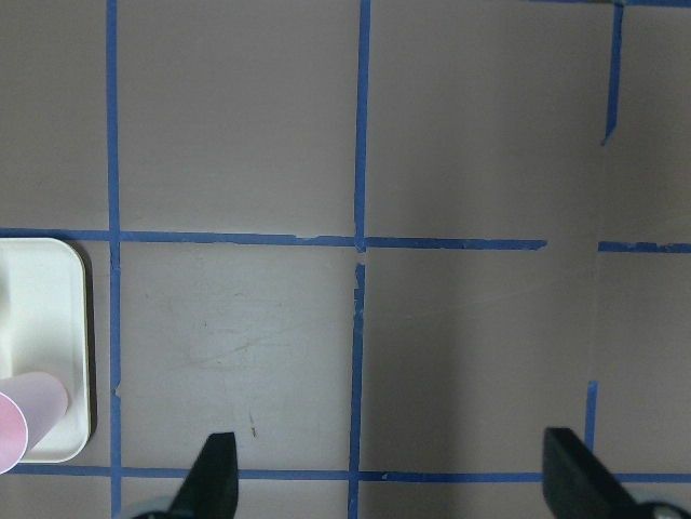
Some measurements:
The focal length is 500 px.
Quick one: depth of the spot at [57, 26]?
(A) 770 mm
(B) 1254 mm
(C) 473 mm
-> (C) 473 mm
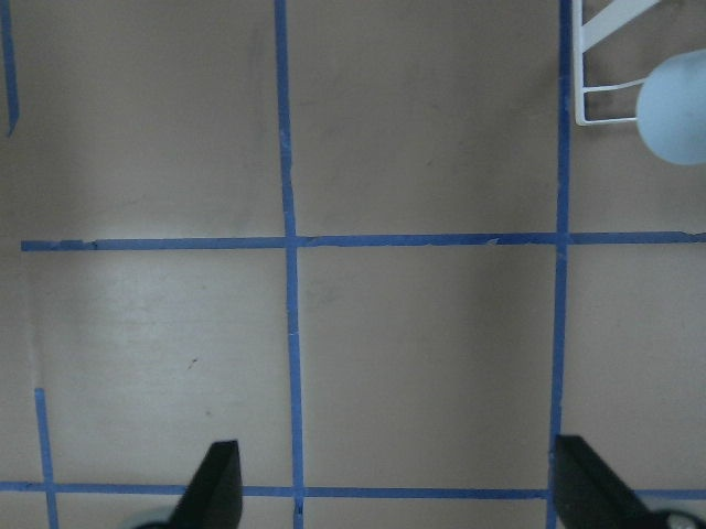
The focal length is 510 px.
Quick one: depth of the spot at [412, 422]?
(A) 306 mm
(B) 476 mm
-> (B) 476 mm
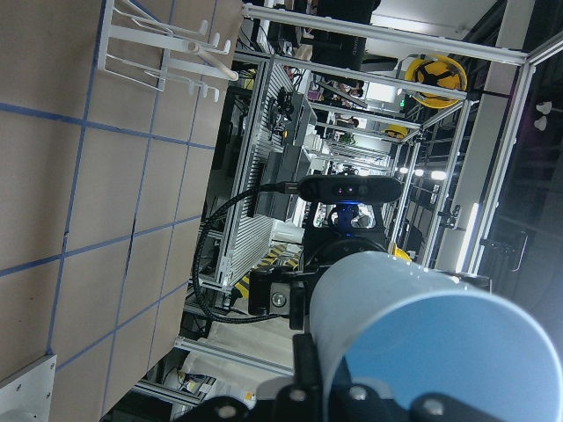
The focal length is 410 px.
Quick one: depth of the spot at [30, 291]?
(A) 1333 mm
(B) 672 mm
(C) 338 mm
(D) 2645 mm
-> (B) 672 mm
